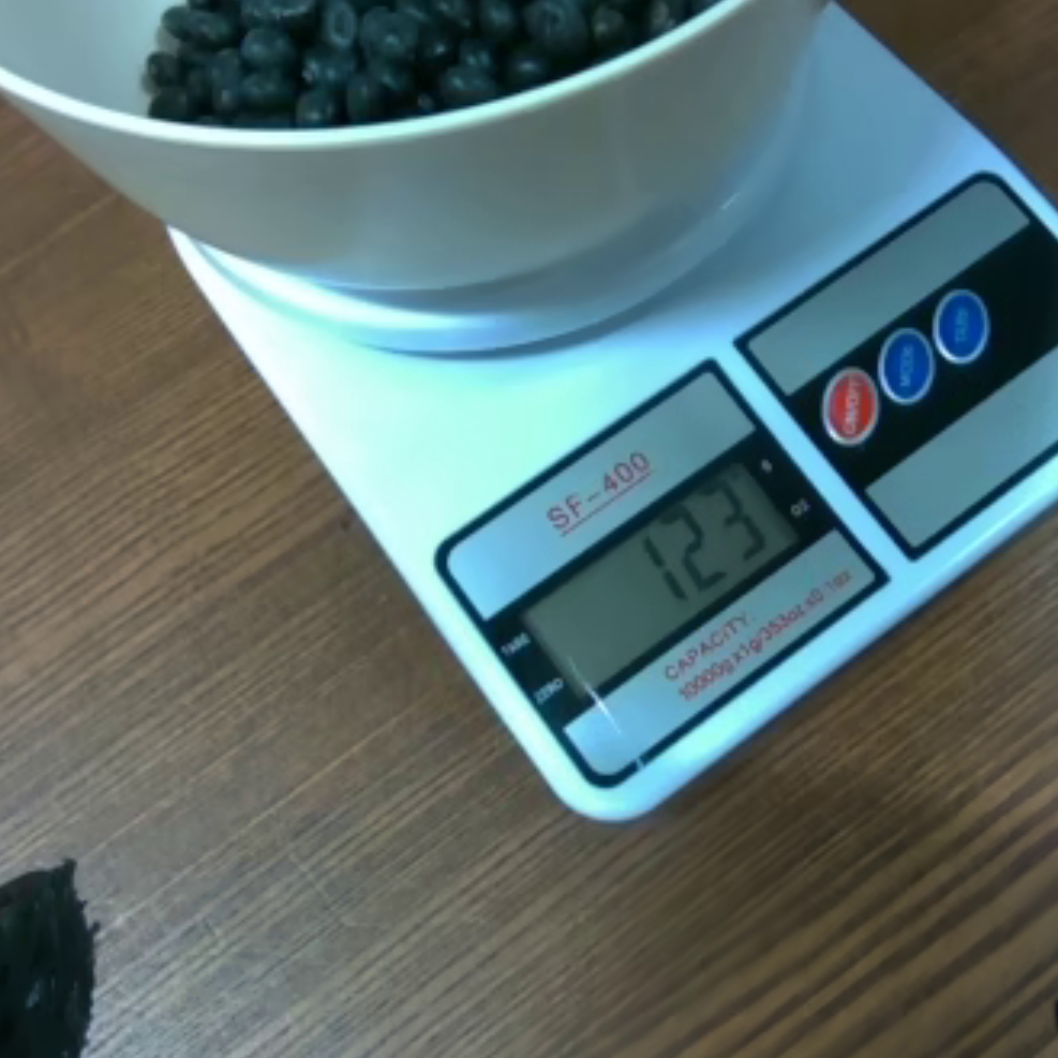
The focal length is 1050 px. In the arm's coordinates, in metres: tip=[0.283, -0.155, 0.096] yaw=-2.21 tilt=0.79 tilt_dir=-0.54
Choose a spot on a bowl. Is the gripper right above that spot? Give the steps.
Bowl: pixel (464, 197)
Spot straight below the gripper: (650, 934)
Offset right in the picture ≈ -0.021 m
Offset up in the picture ≈ 0.097 m
Picture right, in the arm's axes = (cos(yaw), sin(yaw)) = (cos(-2.21), sin(-2.21)) = (-0.597, -0.803)
Picture up, in the arm's axes = (-sin(yaw), cos(yaw)) = (0.803, -0.597)
Move = offset right × picture right + offset up × picture up = -0.021 × (-0.597, -0.803) + 0.097 × (0.803, -0.597) = (0.090, -0.041) m
Target = tip + move = (0.283, -0.155) + (0.090, -0.041) = (0.373, -0.196) m
Length of the move = √(0.090² + (-0.041)²) = 0.099 m
Lined up (within 0.02 m)? 0.099 ≥ 0.02, so no
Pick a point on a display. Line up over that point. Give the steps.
Display: pixel (715, 535)
Spot straight below the gripper: (650, 934)
Offset right in the picture ≈ 0.014 m
Offset up in the picture ≈ 0.072 m
Picture right, in the arm's axes = (cos(yaw), sin(yaw)) = (cos(-2.21), sin(-2.21)) = (-0.597, -0.803)
Picture up, in the arm's axes = (-sin(yaw), cos(yaw)) = (0.803, -0.597)
Move = offset right × picture right + offset up × picture up = 0.014 × (-0.597, -0.803) + 0.072 × (0.803, -0.597) = (0.049, -0.054) m
Target = tip + move = (0.283, -0.155) + (0.049, -0.054) = (0.332, -0.209) m
Length of the move = √(0.049² + (-0.054)²) = 0.073 m
Lined up before moving (within 0.02 m)? 0.073 ≥ 0.02, so no
